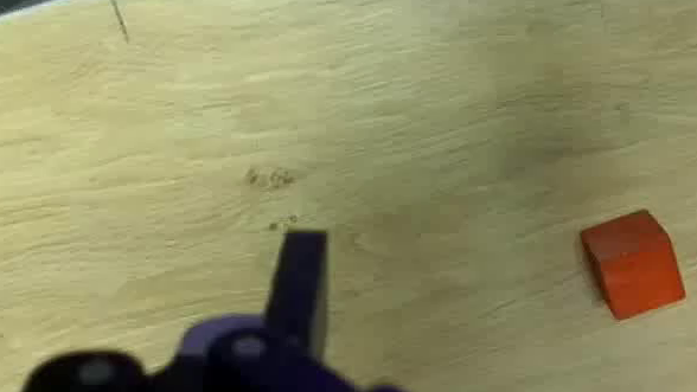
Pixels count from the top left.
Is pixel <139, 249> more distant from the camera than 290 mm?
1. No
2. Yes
2. Yes
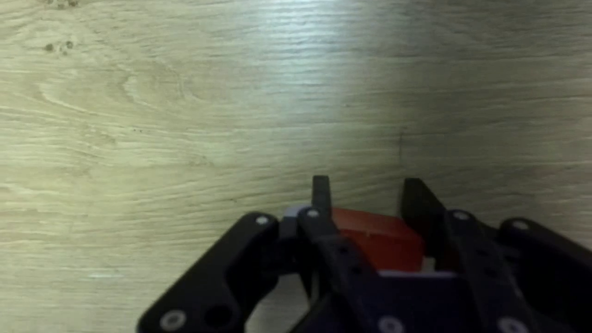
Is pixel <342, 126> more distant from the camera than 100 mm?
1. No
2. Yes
2. Yes
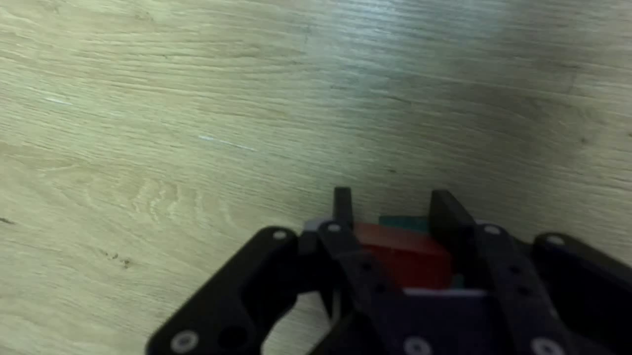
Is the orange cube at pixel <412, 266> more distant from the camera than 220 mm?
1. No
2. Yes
1. No
